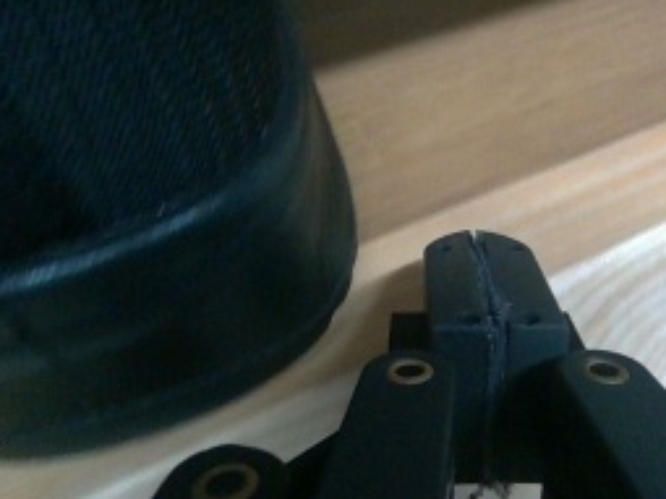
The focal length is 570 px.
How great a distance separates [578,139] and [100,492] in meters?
0.129

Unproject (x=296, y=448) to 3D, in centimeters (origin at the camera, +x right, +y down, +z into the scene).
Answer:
(-0.6, 3.7, 10.6)

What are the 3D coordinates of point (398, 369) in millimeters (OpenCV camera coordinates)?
(8, 15, 70)

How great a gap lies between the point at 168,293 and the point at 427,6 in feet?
0.444

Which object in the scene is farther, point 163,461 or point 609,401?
point 163,461

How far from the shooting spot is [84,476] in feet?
0.344

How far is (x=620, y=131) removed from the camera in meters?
0.138

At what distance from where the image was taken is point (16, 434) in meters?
0.084

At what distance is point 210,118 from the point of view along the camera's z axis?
2.80 inches

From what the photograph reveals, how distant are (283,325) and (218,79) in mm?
40

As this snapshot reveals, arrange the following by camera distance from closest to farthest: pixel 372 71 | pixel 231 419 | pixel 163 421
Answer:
pixel 163 421
pixel 231 419
pixel 372 71

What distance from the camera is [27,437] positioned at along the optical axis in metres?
0.084

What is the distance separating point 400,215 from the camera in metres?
0.129

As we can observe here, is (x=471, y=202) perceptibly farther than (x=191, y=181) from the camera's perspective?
Yes

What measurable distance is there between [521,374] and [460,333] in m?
0.010

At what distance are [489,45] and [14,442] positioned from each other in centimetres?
14.5

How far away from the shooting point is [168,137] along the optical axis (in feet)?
0.223

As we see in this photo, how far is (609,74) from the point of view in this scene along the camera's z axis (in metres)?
0.150

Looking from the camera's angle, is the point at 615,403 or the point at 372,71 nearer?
the point at 615,403

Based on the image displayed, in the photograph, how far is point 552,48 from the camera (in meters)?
0.158

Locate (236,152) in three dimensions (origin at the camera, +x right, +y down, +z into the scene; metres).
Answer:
(-0.012, -0.012, 0.075)

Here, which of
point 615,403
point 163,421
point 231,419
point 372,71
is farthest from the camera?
point 372,71

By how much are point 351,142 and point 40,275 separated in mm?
89
